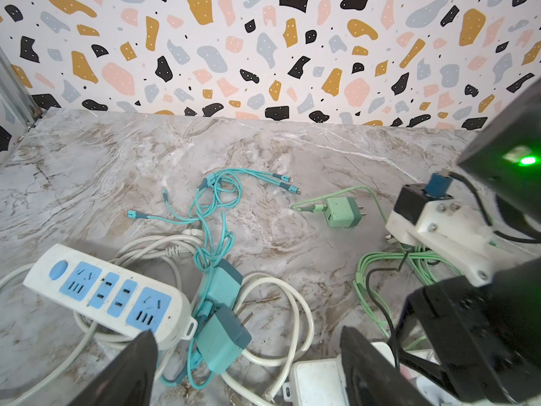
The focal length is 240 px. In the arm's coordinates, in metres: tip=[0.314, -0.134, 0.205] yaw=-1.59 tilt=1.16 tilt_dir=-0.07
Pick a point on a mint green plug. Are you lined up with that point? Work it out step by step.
Mint green plug: at (342, 213)
Spot straight below the gripper: (230, 384)
Gap right in the image ≈ 0.159 m
Gap up in the image ≈ 0.199 m
Image right, in the arm's axes = (cos(yaw), sin(yaw)) = (cos(-1.59), sin(-1.59)) = (-0.019, -1.000)
Image up, in the arm's axes = (-sin(yaw), cos(yaw)) = (1.000, -0.019)
Move = gap right × image right + gap up × image up = 0.159 × (-0.019, -1.000) + 0.199 × (1.000, -0.019) = (0.196, -0.163) m
New position = tip + move = (0.314, -0.134) + (0.196, -0.163) = (0.510, -0.297) m
Distance to move = √(0.196² + (-0.163)²) = 0.255 m
Lined up (within 0.02 m)? 0.255 ≥ 0.02, so no
